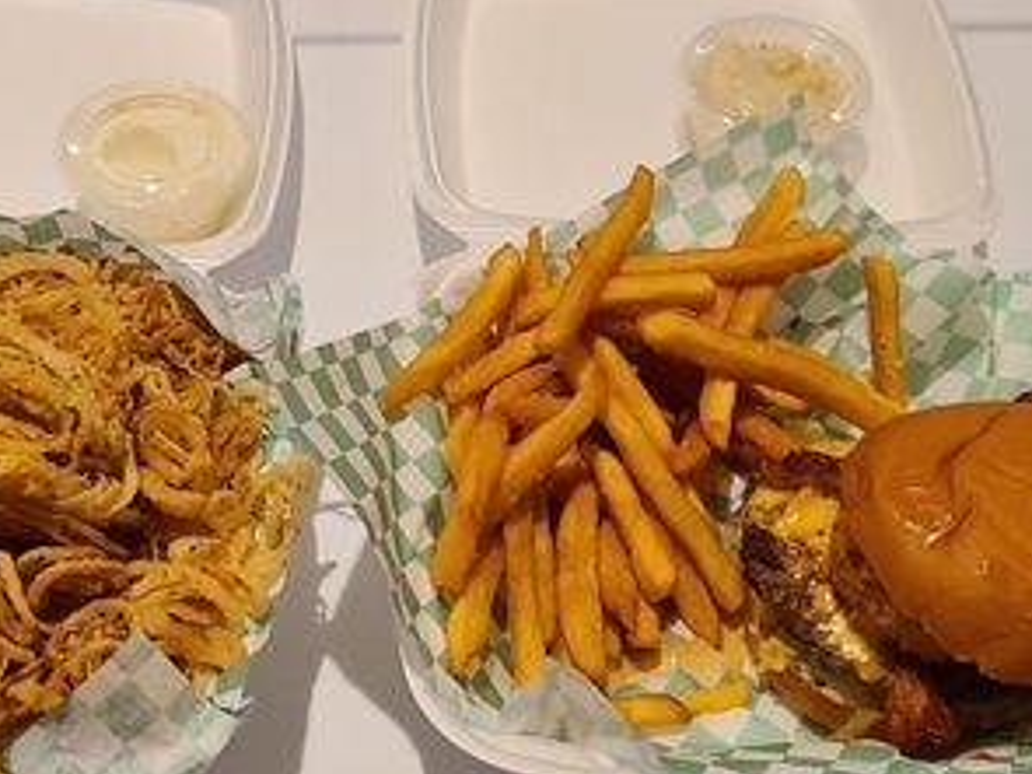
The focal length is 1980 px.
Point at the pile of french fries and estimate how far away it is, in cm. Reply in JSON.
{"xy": [624, 436], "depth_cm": 48.8}
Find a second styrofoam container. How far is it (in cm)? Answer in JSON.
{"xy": [596, 768], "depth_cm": 44.0}
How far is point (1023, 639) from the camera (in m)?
0.430
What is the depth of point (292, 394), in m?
0.490
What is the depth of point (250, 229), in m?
0.576
